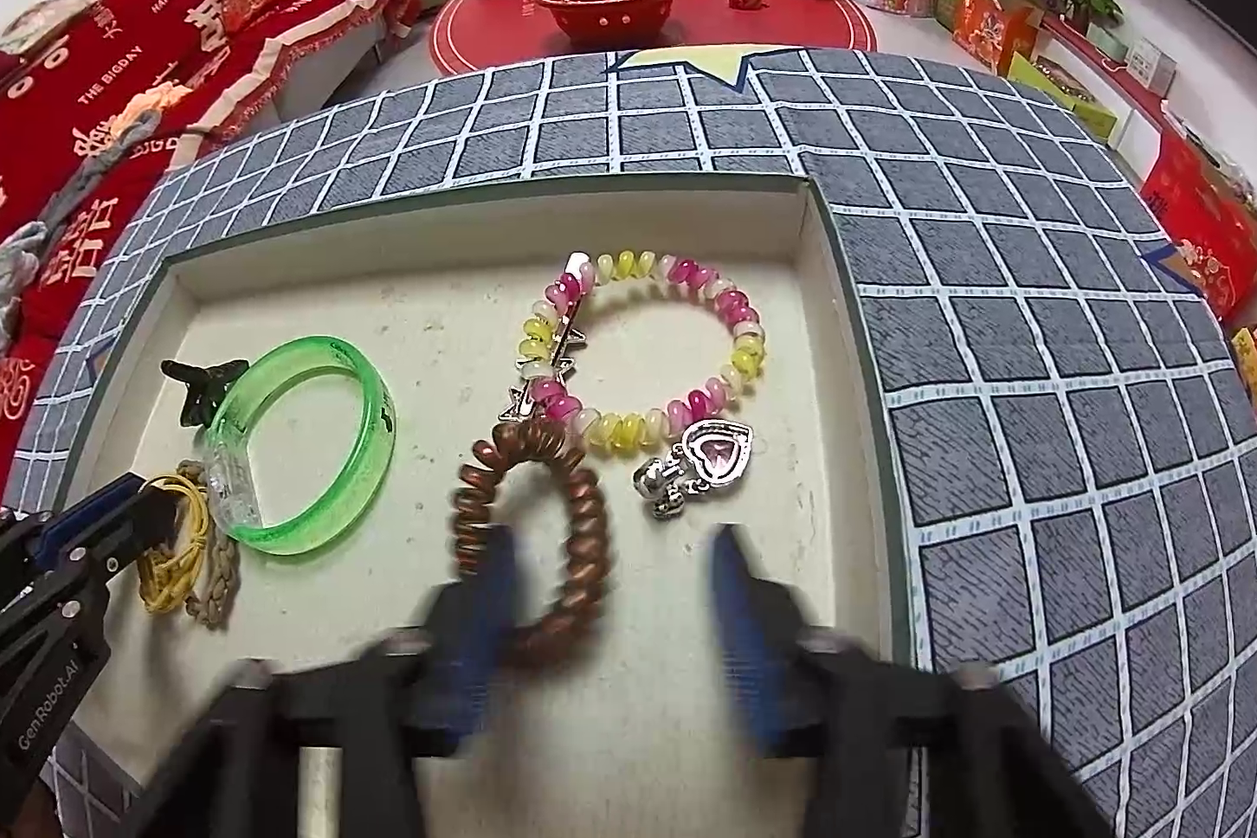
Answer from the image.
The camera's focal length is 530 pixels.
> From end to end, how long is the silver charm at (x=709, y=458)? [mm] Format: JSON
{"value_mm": 34}
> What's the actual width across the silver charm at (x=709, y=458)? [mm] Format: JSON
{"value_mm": 16}
